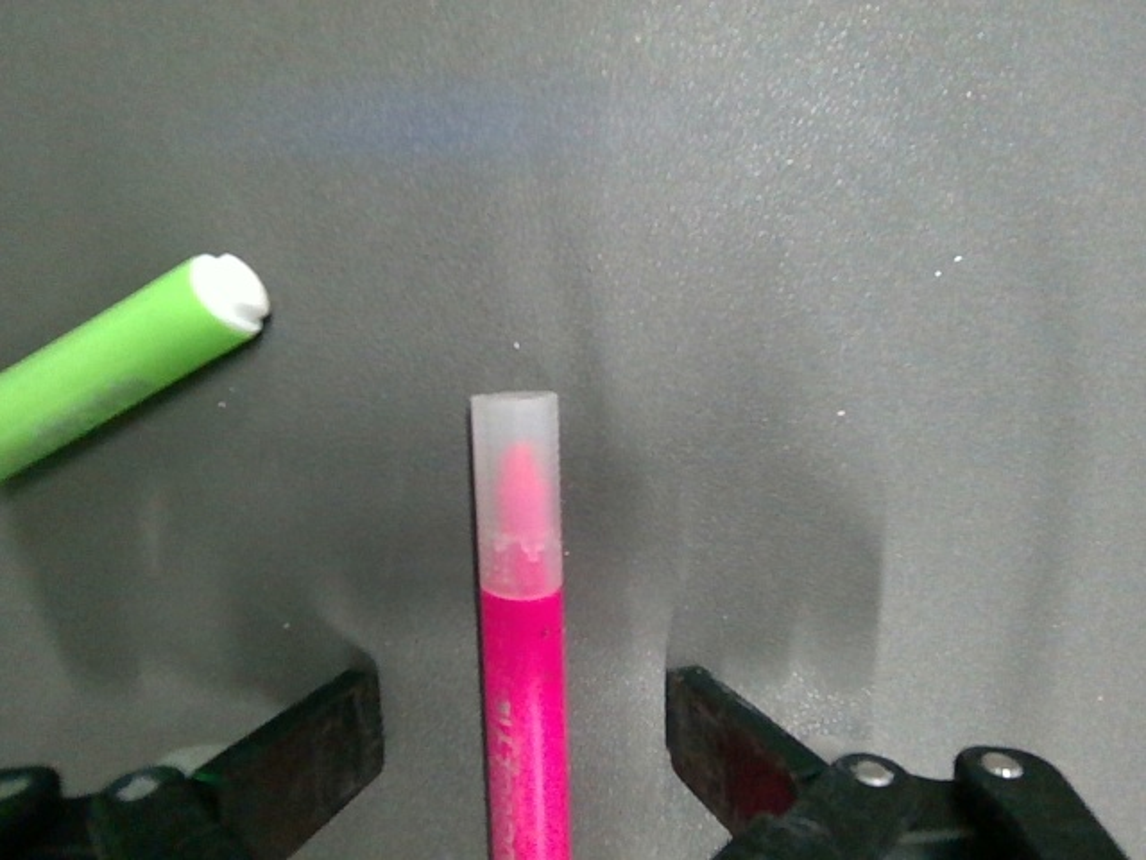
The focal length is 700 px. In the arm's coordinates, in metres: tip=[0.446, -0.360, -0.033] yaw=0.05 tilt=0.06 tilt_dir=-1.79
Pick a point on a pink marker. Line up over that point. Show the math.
Pink marker: at (521, 647)
Spot straight below the gripper: (535, 700)
Offset right in the image ≈ 0.001 m
Offset up in the image ≈ 0.029 m
Image right, in the arm's axes = (cos(yaw), sin(yaw)) = (cos(0.05), sin(0.05)) = (0.999, 0.050)
Image up, in the arm's axes = (-sin(yaw), cos(yaw)) = (-0.050, 0.999)
Move = offset right * image right + offset up * image up = 0.001 * (0.999, 0.050) + 0.029 * (-0.050, 0.999) = (0.000, 0.029) m
New position = tip + move = (0.446, -0.360) + (0.000, 0.029) = (0.446, -0.331) m
Distance to move = sqrt(0.000^2 + 0.029^2) = 0.029 m
Lined up before moving (within 0.02 m)? 0.029 >= 0.02, so no
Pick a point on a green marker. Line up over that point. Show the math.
Green marker: at (106, 369)
Spot straight below the gripper: (535, 700)
Offset right in the image ≈ -0.067 m
Offset up in the image ≈ 0.081 m
Image right, in the arm's axes = (cos(yaw), sin(yaw)) = (cos(0.05), sin(0.05)) = (0.999, 0.050)
Image up, in the arm's axes = (-sin(yaw), cos(yaw)) = (-0.050, 0.999)
Move = offset right * image right + offset up * image up = -0.067 * (0.999, 0.050) + 0.081 * (-0.050, 0.999) = (-0.071, 0.078) m
New position = tip + move = (0.446, -0.360) + (-0.071, 0.078) = (0.375, -0.282) m
Distance to move = sqrt((-0.071)^2 + 0.078^2) = 0.105 m
Lined up before moving (within 0.02 m)? 0.105 >= 0.02, so no
